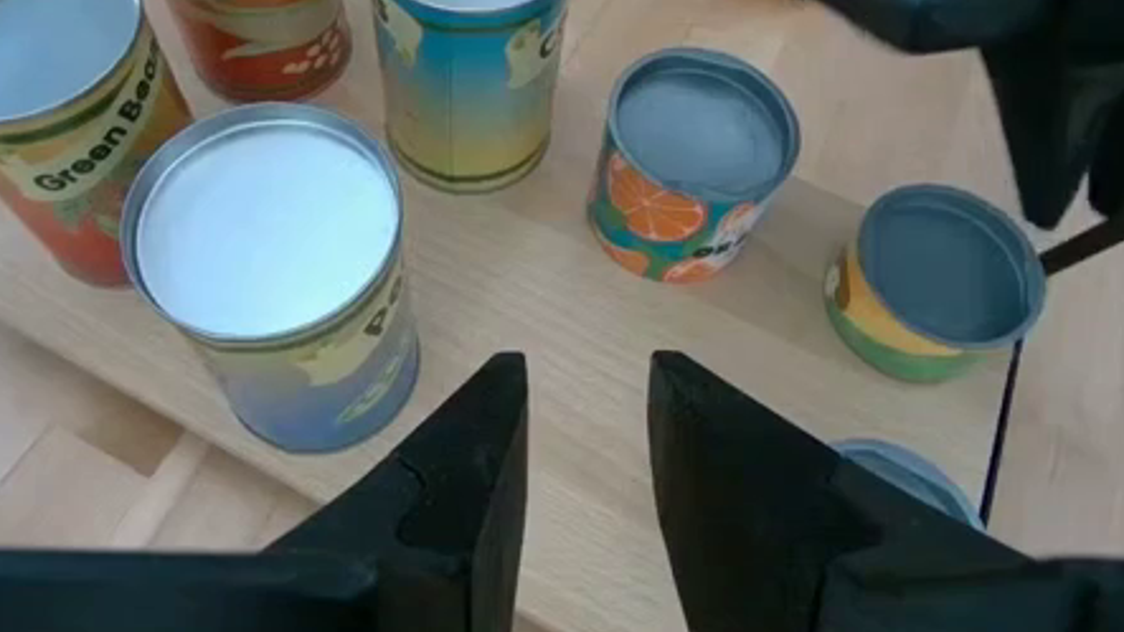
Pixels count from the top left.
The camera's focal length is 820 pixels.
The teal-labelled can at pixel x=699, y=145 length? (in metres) Tip to tip, the teal-labelled can at pixel x=699, y=145 measures about 0.084 metres.
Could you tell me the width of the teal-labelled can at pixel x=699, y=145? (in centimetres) Measured across, the teal-labelled can at pixel x=699, y=145 comes to 5.9 centimetres.
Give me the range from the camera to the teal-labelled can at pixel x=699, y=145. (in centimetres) The depth of the teal-labelled can at pixel x=699, y=145 is 28.1 centimetres.
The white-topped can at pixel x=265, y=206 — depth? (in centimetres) The white-topped can at pixel x=265, y=206 has a depth from the camera of 20.6 centimetres.
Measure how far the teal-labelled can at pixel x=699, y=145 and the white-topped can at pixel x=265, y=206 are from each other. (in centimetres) As the crow flies, the teal-labelled can at pixel x=699, y=145 to the white-topped can at pixel x=265, y=206 is 14.9 centimetres.
